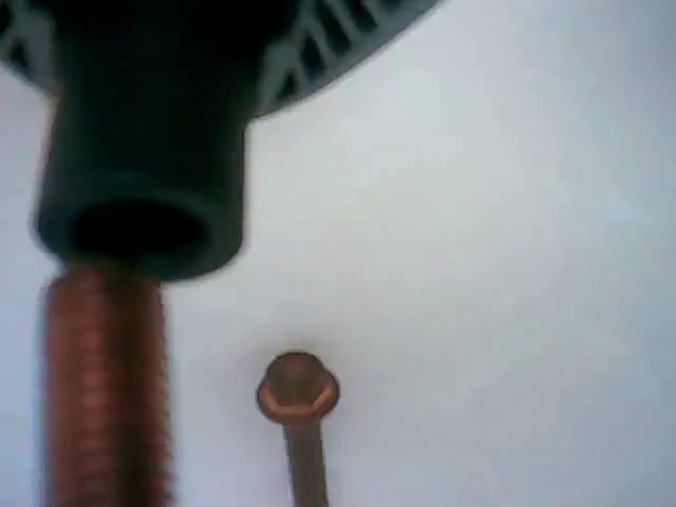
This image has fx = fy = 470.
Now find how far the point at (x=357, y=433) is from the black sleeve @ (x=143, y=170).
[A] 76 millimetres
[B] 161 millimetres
[B]
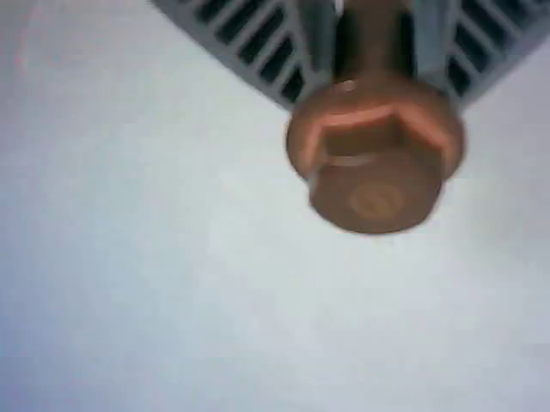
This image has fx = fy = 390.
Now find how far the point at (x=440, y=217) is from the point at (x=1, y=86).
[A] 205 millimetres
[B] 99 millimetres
[A]
